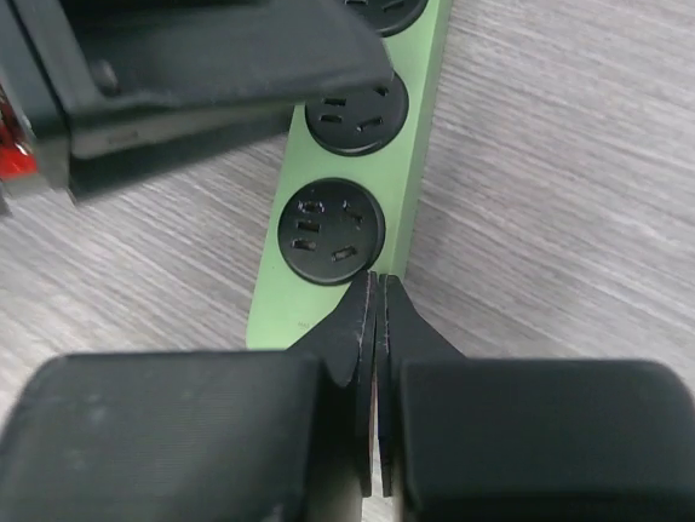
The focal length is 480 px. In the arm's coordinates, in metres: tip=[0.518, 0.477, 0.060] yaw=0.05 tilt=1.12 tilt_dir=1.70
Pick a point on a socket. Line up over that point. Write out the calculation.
Socket: at (351, 125)
Going straight down, the gripper lands at: (392, 298)
Error right in the picture ≈ -0.009 m
Error up in the picture ≈ 0.055 m
Picture right, in the arm's axes = (cos(yaw), sin(yaw)) = (cos(0.05), sin(0.05)) = (0.999, 0.050)
Picture up, in the arm's axes = (-sin(yaw), cos(yaw)) = (-0.050, 0.999)
Move = error right * picture right + error up * picture up = -0.009 * (0.999, 0.050) + 0.055 * (-0.050, 0.999) = (-0.012, 0.054) m
Target = tip + move = (0.518, 0.477) + (-0.012, 0.054) = (0.506, 0.531) m
Length of the move = sqrt((-0.012)^2 + 0.054^2) = 0.055 m
Lined up before moving (within 0.02 m)? 0.055 >= 0.02, so no
